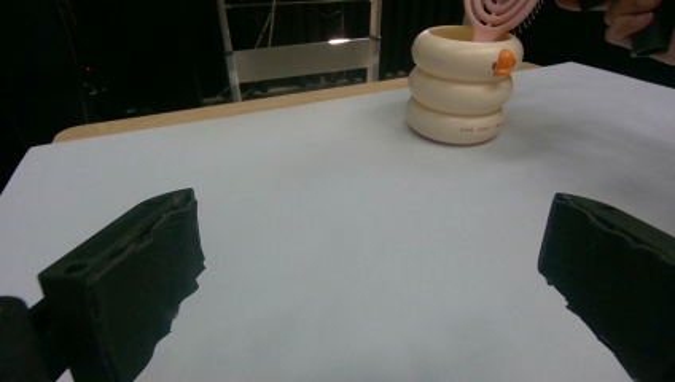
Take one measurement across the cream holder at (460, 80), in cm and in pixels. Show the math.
Real size ≈ 9.5 cm
Opposite edges: (410, 75), (508, 95)
Size in the image = √((508 − 410)² + (95 − 75)²) = 100 px
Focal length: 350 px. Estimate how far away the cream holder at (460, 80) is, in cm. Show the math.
Distance from the camera = focal length × real size ÷ size in the image = 350 × 9.5 ÷ 100 = 33.2 cm
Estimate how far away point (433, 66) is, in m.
0.319
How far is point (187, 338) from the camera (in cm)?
17.9
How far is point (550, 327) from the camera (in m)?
0.184
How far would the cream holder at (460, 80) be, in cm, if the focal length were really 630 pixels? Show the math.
Distance from the camera = focal length × real size ÷ size in the image = 630 × 9.5 ÷ 100 = 59.9 cm
